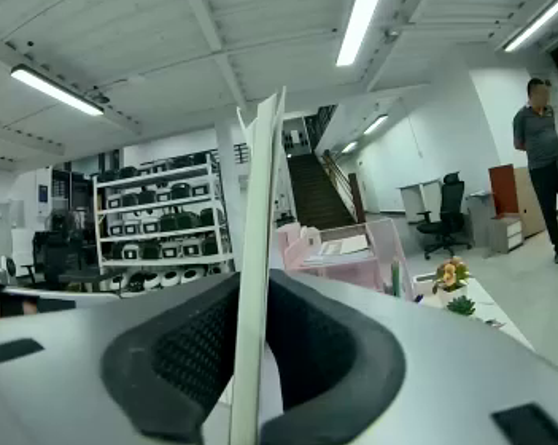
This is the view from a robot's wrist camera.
In terms of distance from the camera, does the spot at pixel (110, 226) exceed the spot at pixel (329, 59)?
a) Yes b) No
a
Along the viewing direction, how far away is the spot at pixel (113, 290)?
a) 8.02 meters b) 3.36 meters c) 5.19 meters
b
What's the distance to the spot at pixel (444, 267) from the camera position?
a) 1.04 meters b) 2.35 meters c) 0.69 meters d) 1.56 meters
c
Find the distance between the spot at pixel (172, 215) and the spot at pixel (110, 226).
a) 1.21 meters b) 1.84 meters
a
Is it more than 2 meters from the camera to the spot at pixel (61, 137)?
a) No b) Yes
b
Please estimate how far the spot at pixel (329, 59) lies from the spot at pixel (444, 267).
a) 2.95 meters b) 4.26 meters
a
How much distance separates the camera from the spot at pixel (172, 215)?
a) 2.23 meters b) 3.35 meters
b
How far is the spot at pixel (267, 48) from me, looking through this camera?
a) 2.19 meters b) 1.27 meters
a
